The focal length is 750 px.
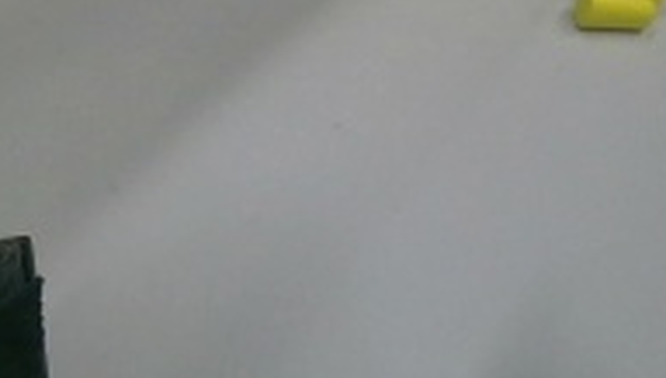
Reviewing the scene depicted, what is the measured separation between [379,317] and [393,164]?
1.79 inches

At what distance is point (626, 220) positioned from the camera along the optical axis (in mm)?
185

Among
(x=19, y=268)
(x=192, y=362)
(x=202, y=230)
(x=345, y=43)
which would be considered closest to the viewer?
(x=19, y=268)

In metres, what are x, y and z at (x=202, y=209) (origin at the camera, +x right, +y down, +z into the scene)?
(-0.030, 0.005, 0.175)

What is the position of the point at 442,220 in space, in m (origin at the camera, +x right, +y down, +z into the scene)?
(0.026, 0.008, 0.179)

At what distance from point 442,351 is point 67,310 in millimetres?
78

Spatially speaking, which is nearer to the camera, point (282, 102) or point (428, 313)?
point (428, 313)

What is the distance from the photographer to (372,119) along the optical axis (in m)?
0.200

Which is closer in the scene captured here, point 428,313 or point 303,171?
point 428,313

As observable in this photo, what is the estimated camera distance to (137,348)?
0.493 feet

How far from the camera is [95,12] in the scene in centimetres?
22.0

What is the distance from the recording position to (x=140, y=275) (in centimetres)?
16.2

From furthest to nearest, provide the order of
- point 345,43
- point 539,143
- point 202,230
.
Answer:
point 345,43 > point 539,143 > point 202,230

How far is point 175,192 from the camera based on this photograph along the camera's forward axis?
178 millimetres

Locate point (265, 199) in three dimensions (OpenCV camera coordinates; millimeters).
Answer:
(-16, 3, 179)

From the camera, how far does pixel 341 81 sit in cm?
20.9

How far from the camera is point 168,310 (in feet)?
0.514

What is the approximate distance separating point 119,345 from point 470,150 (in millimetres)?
100

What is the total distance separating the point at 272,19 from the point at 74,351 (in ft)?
0.386

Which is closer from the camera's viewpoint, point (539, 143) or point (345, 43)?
point (539, 143)

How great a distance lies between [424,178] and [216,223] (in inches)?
2.08

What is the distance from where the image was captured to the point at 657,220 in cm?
18.6
